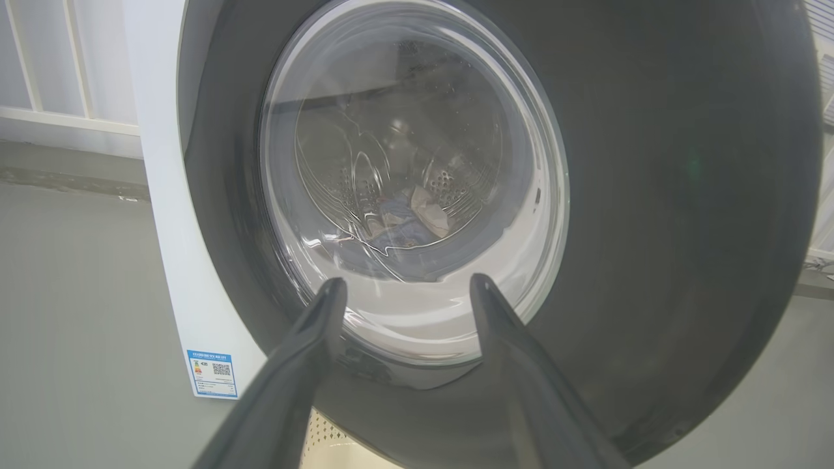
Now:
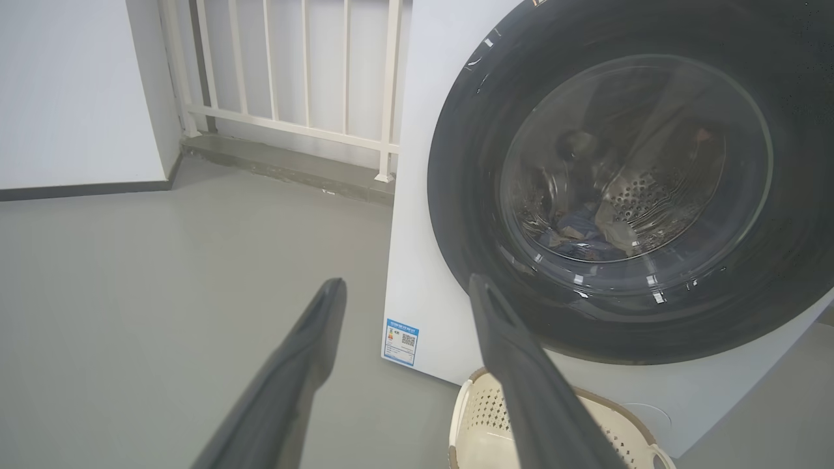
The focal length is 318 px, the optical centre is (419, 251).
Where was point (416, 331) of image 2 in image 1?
[227, 357]
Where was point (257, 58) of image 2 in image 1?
[2, 30]
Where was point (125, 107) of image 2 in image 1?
out of view
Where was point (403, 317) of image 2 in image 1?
[206, 345]
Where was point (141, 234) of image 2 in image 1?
out of view
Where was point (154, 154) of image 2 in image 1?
out of view
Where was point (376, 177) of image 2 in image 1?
hidden
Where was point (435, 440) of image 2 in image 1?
out of view
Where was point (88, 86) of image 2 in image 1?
out of view
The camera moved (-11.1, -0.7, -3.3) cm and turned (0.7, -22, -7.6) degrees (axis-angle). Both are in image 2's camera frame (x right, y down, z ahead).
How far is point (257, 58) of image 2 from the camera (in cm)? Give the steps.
Match in image 1: (2, 30)
Lens distortion: too large to triangulate
Depth ≈ 131.6 cm
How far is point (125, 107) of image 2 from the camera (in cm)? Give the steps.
Match in image 1: out of view, so can't triangulate
Depth ≈ 113.5 cm
